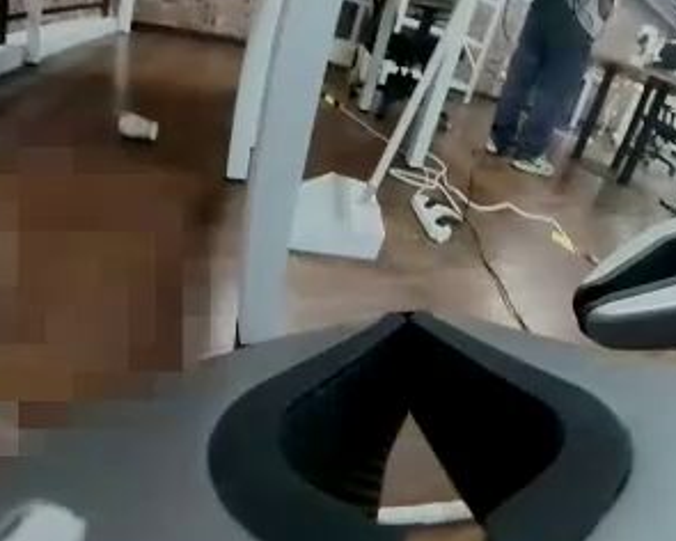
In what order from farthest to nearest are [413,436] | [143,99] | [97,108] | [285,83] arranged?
[143,99] > [97,108] > [413,436] > [285,83]

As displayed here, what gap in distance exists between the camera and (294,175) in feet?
1.205

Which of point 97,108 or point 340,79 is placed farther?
point 340,79

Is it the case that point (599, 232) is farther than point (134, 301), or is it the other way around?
point (599, 232)

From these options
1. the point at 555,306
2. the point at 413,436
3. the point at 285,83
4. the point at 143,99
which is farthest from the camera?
the point at 143,99

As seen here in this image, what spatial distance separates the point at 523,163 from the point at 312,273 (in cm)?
139.1

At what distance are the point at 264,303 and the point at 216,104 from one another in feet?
3.896

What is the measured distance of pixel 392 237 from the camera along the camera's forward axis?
0.858 meters

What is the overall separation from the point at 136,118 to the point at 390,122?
122.5cm

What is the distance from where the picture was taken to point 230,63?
1.990 meters

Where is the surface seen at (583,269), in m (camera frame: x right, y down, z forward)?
(0.708, 0.039, 0.886)

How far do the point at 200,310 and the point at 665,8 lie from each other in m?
7.125

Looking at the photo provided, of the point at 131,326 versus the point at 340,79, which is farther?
the point at 340,79

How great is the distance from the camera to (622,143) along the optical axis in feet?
6.186

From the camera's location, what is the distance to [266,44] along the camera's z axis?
673 mm

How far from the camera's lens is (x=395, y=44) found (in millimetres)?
1585

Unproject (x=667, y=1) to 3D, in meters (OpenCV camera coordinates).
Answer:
(5.274, -3.862, 2.779)

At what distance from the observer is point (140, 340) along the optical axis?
503 millimetres

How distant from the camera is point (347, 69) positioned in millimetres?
2242

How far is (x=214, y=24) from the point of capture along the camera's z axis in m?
2.403

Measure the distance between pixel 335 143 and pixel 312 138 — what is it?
0.092 meters

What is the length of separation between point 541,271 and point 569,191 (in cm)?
89.5

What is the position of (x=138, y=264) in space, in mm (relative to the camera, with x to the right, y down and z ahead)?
(-355, 6, 607)
